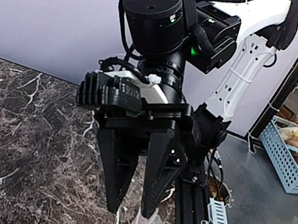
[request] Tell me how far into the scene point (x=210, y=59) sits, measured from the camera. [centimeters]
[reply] approximately 29.5 cm
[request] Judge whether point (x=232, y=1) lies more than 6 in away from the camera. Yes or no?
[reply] yes
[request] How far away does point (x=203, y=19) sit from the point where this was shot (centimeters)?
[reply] approximately 32.1 cm
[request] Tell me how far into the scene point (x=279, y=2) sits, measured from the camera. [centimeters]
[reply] approximately 40.2 cm
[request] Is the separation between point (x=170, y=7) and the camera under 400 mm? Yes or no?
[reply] yes
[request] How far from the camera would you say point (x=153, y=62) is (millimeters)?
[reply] approximately 281 mm
